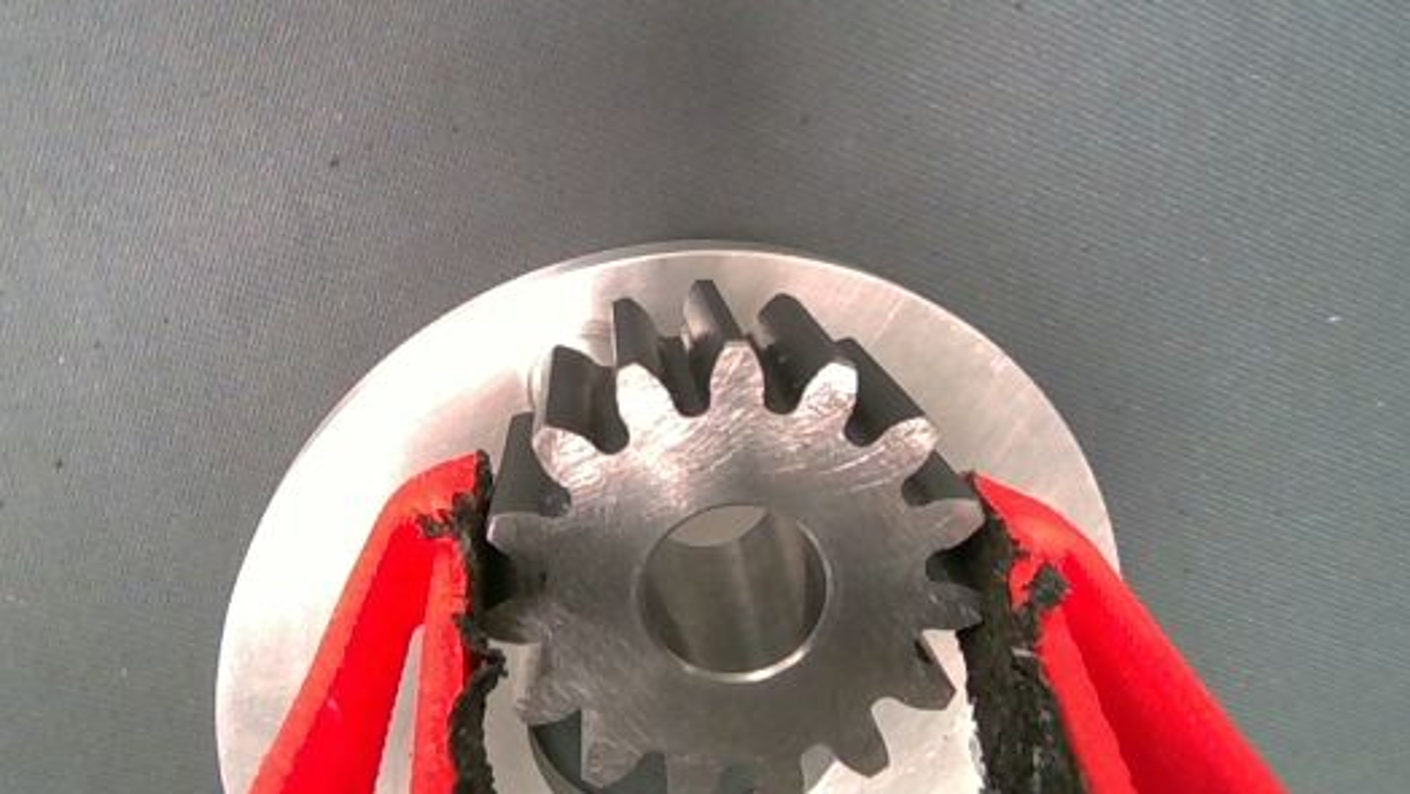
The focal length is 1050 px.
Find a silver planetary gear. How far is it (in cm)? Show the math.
Position in the image: (738, 639)
Endpoints: (496, 547), (951, 547)
Size in the image = 951 - 496 = 455 px
Real size ≈ 3.7 cm
Distance = focal length * real size / size in the image = 1050 * 3.7 / 455 = 8.5 cm
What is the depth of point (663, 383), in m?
0.084
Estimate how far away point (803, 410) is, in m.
0.083
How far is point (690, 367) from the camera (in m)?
0.092
